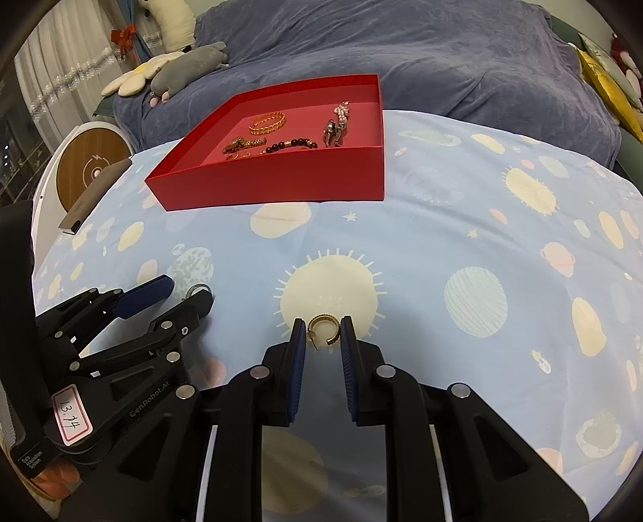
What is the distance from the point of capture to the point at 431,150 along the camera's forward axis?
22.0cm

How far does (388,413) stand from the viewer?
0.065 metres

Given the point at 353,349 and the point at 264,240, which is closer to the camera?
the point at 353,349

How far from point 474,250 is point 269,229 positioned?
0.509 ft

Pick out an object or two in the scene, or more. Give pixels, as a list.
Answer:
- gold ring (323, 329)

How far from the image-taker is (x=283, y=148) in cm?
26.8

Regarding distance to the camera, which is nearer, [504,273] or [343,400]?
[343,400]

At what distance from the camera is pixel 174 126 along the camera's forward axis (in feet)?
2.601

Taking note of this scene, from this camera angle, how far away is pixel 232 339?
14.4 centimetres

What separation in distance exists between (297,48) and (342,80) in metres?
0.825

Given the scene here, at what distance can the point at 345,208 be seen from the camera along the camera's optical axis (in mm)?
191

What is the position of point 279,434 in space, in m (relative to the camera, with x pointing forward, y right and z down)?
(0.106, -0.022, 0.091)

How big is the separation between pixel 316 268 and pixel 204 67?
1271mm

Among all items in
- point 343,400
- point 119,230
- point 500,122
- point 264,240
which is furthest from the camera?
point 500,122

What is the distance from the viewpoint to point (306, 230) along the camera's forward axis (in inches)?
7.27

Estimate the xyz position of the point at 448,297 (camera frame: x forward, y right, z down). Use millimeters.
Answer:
(136, 77, 22)

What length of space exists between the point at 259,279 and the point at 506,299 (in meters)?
0.168

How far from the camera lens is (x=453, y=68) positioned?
19.19 inches
